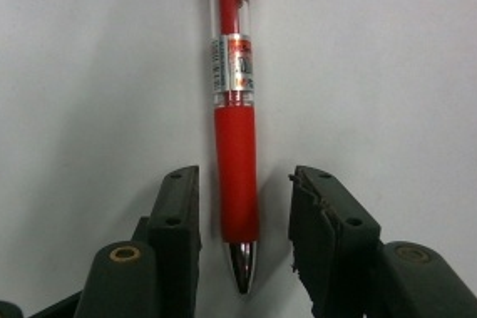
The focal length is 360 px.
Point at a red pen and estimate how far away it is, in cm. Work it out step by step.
Pixel: (233, 81)
Opposite edges: (217, 139), (253, 137)
Size in pixels = √((253 − 217)² + (139 − 137)²) = 36 px
Actual size ≈ 1.0 cm
Depth = focal length × actual size ÷ size in pixels = 360 × 1.0 ÷ 36 = 10.0 cm
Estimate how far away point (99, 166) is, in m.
0.114
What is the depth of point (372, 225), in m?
0.070
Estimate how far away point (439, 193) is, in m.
0.113
